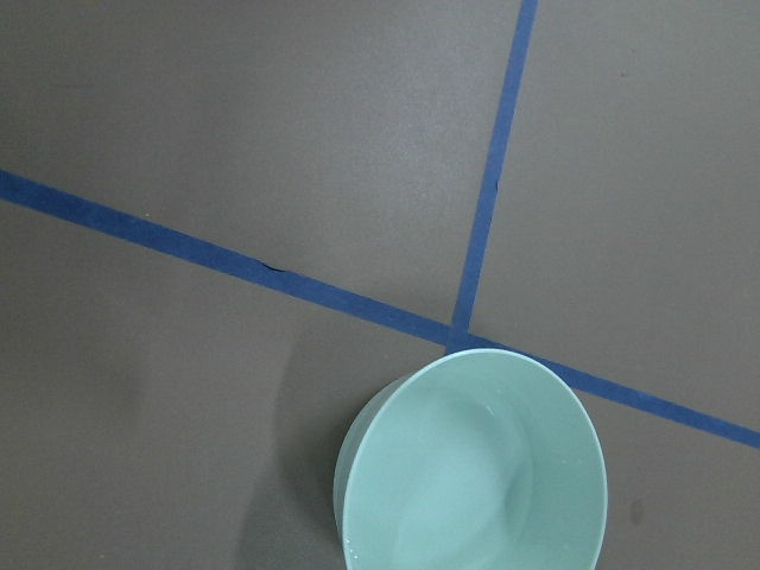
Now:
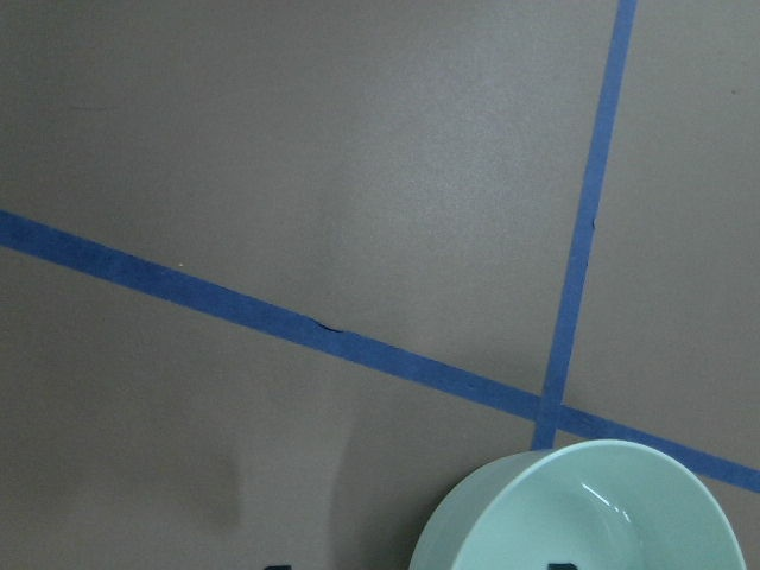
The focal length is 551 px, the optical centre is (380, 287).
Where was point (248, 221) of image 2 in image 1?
[203, 180]
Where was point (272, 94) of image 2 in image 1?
[221, 74]
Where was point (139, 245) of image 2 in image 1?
[112, 198]
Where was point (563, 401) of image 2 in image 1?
[469, 330]
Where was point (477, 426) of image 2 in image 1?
[397, 349]
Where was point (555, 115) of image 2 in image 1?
[465, 94]
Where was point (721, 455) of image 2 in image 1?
[603, 377]
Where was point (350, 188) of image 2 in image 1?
[289, 153]
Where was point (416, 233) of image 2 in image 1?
[345, 191]
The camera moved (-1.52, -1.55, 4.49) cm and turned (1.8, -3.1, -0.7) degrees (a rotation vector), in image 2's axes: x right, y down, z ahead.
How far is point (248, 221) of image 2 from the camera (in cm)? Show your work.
Same point in image 1: (203, 180)
Lens distortion: small
Without the rotation = (203, 180) rotated by (-1.8, 3.1, 0.7) degrees = (237, 197)
Disparity in y = 197 − 221 = -24 px
Pixels from centre = 197 − 287 = -90 px
Depth = (focal length × move down − pixels from centre × move ahead) ÷ disparity = (551 × (-1.55) − (-90) × 4.49) ÷ (-24) = (-854.05 − (-404.1)) ÷ (-24) = -449.95 ÷ (-24) = 18.7 cm
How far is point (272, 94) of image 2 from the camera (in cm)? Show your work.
Same point in image 1: (221, 74)
Lens distortion: small
Without the rotation = (221, 74) rotated by (-1.8, 3.1, 0.7) degrees = (257, 95)
Disparity in x = 257 − 272 = -15 px
Pixels from centre = 257 − 380 = -123 px
Depth = (focal length × move right − pixels from centre × move ahead) ÷ disparity = (551 × (-1.52) − (-123) × 4.49) ÷ (-15) = (-837.52 − (-552.27)) ÷ (-15) = -285.25 ÷ (-15) = 19.0 cm
